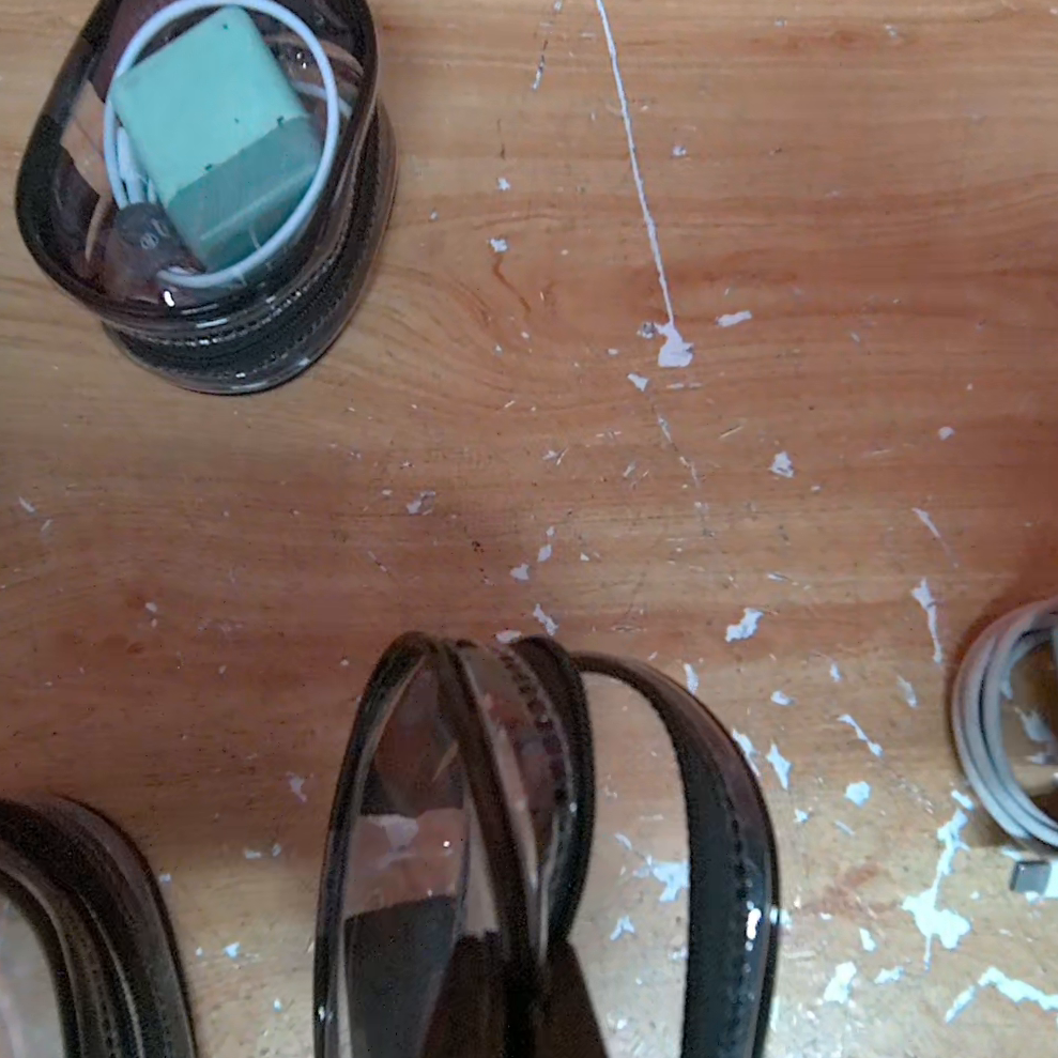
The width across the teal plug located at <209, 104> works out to 40 millimeters.
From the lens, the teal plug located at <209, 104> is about 175 millimeters away.
